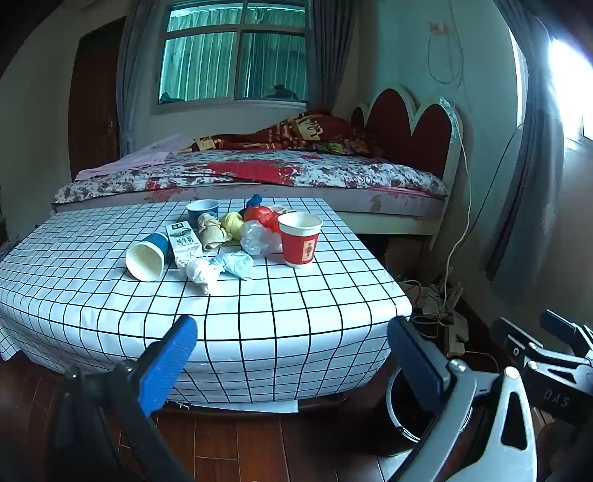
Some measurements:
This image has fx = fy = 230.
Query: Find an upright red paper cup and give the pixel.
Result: [300, 239]
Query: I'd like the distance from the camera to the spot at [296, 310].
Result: Close to 0.295 metres.
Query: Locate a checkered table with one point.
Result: [259, 315]
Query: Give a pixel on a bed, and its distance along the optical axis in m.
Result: [259, 174], 0.757 metres
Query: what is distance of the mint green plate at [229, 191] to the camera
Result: I can't see the mint green plate here.
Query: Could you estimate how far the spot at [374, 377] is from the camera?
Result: I'd say 0.619 metres.
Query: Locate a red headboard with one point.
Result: [407, 122]
